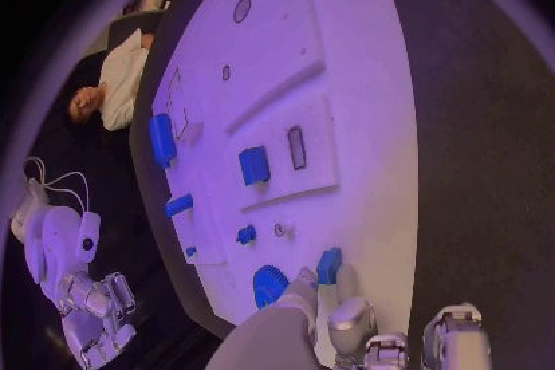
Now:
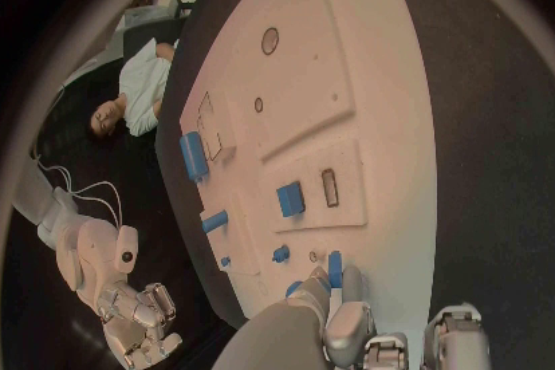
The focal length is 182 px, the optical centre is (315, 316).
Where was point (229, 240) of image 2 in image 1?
[195, 227]
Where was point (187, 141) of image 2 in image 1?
[155, 123]
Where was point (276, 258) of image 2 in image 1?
[241, 238]
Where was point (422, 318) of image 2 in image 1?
[406, 296]
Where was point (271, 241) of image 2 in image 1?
[236, 221]
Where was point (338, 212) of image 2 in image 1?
[306, 175]
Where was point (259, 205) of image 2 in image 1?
[224, 183]
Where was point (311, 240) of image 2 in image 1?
[278, 214]
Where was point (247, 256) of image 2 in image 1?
[212, 242]
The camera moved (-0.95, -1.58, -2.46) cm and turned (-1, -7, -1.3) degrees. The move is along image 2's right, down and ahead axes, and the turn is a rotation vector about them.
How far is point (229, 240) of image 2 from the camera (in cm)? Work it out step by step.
In image 1: (195, 227)
Lens distortion: too large to triangulate
Estimated depth ≈ 27.0 cm
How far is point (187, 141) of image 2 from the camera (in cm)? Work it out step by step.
In image 1: (155, 123)
Lens distortion: too large to triangulate
Estimated depth ≈ 18.5 cm
